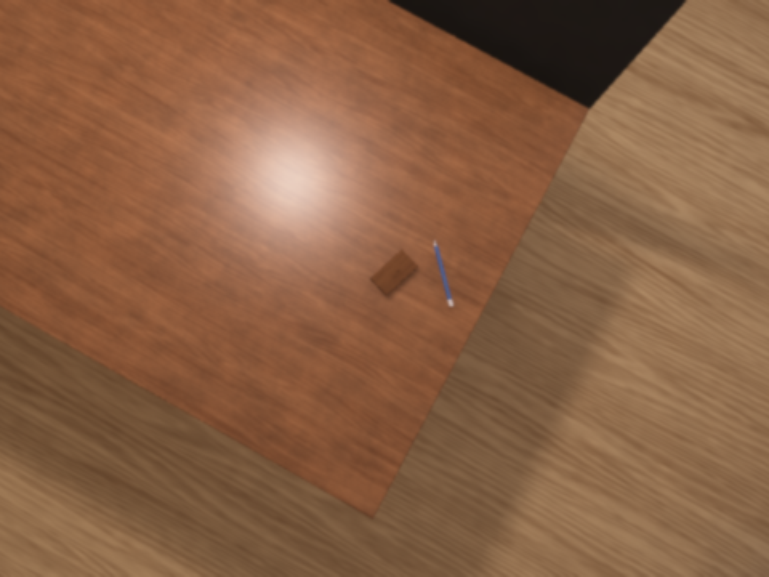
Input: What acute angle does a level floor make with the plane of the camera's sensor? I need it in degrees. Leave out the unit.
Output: 9
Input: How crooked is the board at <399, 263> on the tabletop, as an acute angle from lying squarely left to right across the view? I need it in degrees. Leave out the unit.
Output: 43
